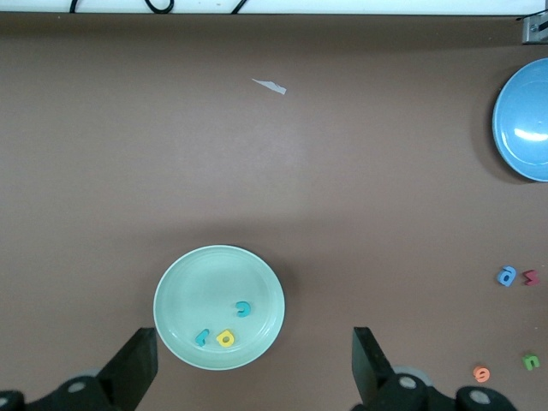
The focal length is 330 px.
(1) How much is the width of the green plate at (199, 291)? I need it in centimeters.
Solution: 19.6cm
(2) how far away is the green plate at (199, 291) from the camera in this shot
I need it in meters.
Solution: 0.523m
